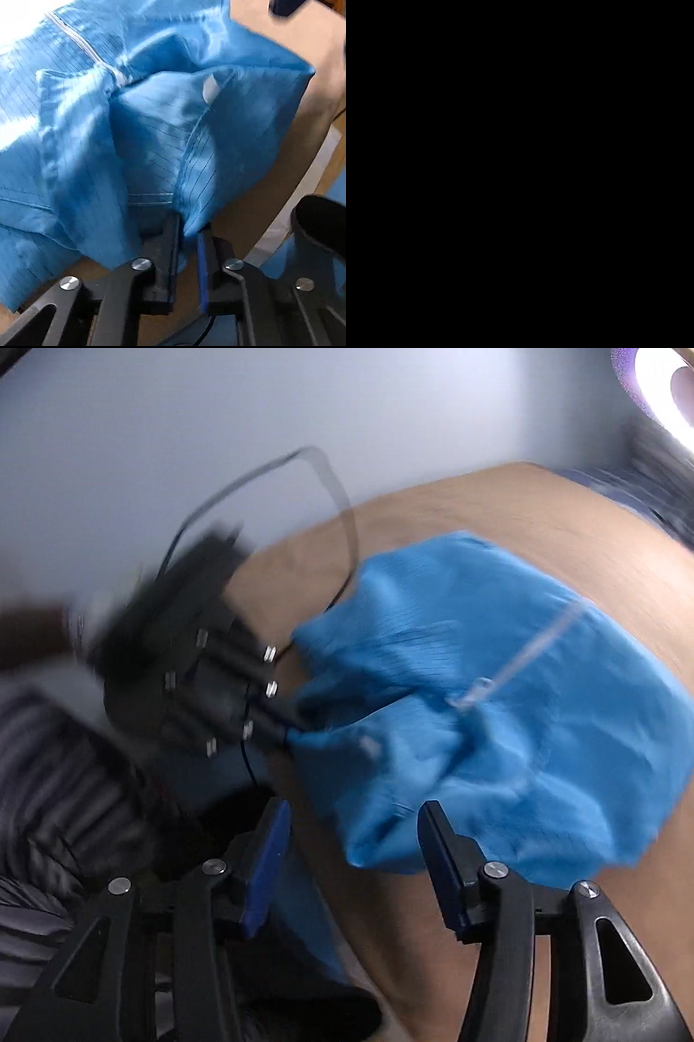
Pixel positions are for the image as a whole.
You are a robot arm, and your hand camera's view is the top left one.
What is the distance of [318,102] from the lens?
19.7 cm

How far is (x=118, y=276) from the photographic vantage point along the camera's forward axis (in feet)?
0.23

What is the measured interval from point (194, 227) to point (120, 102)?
3.04 inches

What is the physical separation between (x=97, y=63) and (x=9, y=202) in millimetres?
125

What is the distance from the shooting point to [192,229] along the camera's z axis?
0.348ft

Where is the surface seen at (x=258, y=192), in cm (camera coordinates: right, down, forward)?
(6.0, 1.4, 15.3)

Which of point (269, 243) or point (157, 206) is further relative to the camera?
point (269, 243)

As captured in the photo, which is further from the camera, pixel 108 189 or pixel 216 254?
pixel 108 189

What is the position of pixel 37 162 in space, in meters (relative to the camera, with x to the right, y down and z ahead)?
(-0.078, -0.006, 0.117)

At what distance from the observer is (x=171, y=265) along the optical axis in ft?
0.27

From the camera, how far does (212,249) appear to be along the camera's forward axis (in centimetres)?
8.8

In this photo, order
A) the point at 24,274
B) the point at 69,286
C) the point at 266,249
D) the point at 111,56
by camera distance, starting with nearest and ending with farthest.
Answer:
the point at 69,286 < the point at 24,274 < the point at 111,56 < the point at 266,249

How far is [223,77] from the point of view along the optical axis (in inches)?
4.42

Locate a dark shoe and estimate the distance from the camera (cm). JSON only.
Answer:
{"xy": [334, 235], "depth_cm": 34.5}

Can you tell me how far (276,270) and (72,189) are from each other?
458mm

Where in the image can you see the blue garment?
(95, 104)

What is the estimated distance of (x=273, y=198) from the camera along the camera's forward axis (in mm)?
152

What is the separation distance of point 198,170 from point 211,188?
0.41 inches

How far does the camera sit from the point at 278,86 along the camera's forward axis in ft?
0.41
